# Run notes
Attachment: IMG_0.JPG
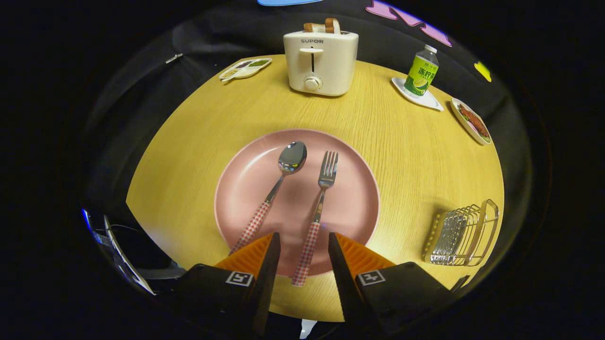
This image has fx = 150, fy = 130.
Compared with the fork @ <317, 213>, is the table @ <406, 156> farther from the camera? yes
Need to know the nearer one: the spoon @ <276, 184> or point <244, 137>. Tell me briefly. The spoon @ <276, 184>, by the look of it.
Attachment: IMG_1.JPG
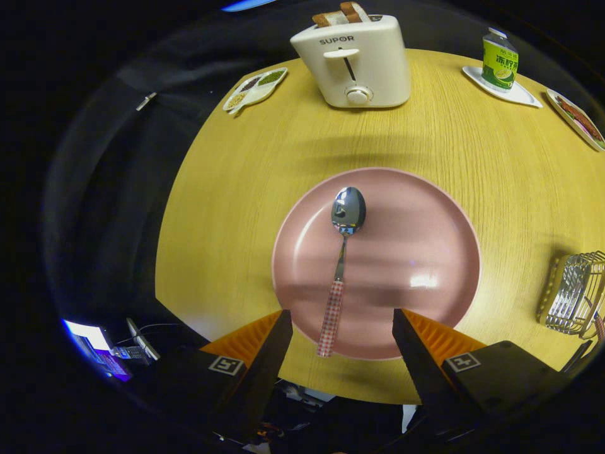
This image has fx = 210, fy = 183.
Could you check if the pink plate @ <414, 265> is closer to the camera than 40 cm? yes
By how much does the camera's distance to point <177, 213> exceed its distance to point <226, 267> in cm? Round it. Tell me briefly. The gap is 11 cm.
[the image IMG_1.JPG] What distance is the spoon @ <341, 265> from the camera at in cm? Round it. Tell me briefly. Estimated at 20 cm.
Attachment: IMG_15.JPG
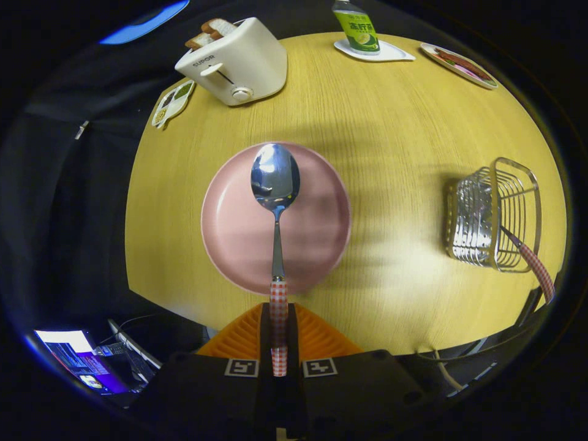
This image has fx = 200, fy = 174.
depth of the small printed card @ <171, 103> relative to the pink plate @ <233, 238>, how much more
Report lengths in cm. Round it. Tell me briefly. It's 11 cm deeper.
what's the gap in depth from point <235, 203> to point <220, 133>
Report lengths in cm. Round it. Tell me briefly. 4 cm farther.
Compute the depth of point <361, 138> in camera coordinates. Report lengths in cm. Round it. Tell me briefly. Close to 23 cm.
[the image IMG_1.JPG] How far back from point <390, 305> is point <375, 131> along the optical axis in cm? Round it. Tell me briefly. Just about 6 cm.
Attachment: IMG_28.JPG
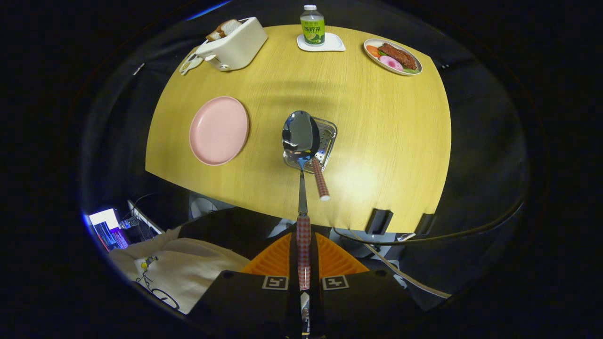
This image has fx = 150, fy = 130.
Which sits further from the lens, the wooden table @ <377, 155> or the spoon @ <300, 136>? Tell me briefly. The wooden table is the farther one.
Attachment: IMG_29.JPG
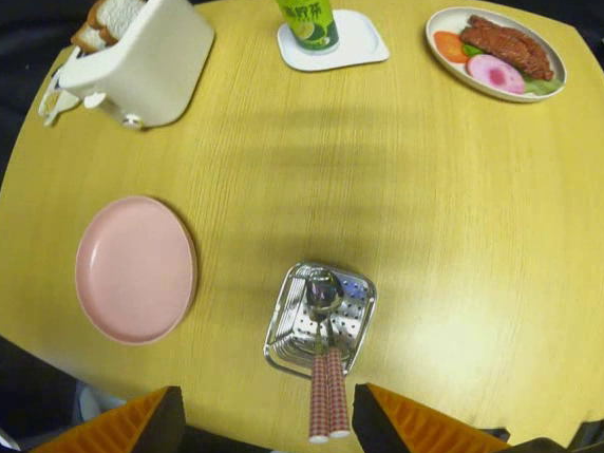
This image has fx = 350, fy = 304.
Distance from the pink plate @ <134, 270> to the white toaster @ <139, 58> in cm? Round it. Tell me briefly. ~31 cm
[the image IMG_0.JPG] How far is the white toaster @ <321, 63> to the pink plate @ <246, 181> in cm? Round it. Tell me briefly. 25 cm or so.
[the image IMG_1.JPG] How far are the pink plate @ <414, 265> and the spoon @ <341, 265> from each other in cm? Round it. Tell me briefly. Best guess: 7 cm.
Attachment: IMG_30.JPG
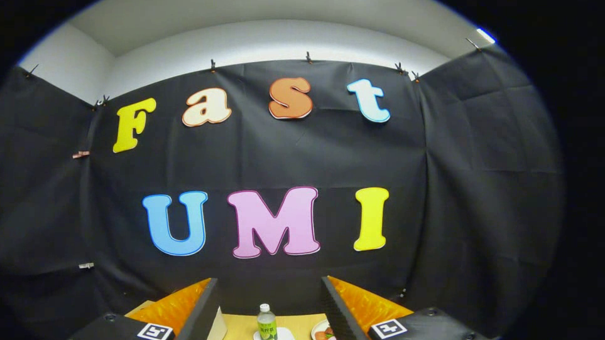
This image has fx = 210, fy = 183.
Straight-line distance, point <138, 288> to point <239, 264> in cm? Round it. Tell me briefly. Roughly 62 cm in a straight line.
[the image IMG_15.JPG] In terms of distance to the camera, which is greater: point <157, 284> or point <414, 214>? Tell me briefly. point <157, 284>
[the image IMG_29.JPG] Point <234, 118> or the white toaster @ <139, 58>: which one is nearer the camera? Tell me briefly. It's the white toaster @ <139, 58>.
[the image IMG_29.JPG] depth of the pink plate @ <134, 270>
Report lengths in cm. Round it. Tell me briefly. About 41 cm from the camera.
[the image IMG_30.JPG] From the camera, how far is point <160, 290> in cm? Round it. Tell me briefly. Looks like 63 cm.
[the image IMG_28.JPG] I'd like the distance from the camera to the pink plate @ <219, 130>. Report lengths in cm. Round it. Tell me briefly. Depth: 36 cm.
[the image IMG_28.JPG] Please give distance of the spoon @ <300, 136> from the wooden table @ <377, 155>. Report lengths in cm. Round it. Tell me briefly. Close to 25 cm.
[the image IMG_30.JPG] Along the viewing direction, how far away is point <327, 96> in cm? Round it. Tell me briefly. Looks like 92 cm.
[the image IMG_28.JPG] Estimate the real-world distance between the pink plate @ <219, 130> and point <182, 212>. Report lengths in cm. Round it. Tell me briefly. Around 124 cm.
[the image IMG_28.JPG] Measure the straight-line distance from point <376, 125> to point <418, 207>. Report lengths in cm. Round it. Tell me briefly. About 28 cm, straight-line.
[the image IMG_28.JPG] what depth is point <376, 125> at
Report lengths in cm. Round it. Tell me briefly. Around 32 cm.
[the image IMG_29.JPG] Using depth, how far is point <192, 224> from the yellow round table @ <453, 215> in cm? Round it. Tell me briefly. Approximately 30 cm.
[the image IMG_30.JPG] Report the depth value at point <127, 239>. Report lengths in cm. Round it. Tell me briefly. Around 66 cm.
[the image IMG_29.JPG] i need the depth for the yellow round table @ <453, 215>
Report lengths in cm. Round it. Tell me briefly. Depth: 34 cm.
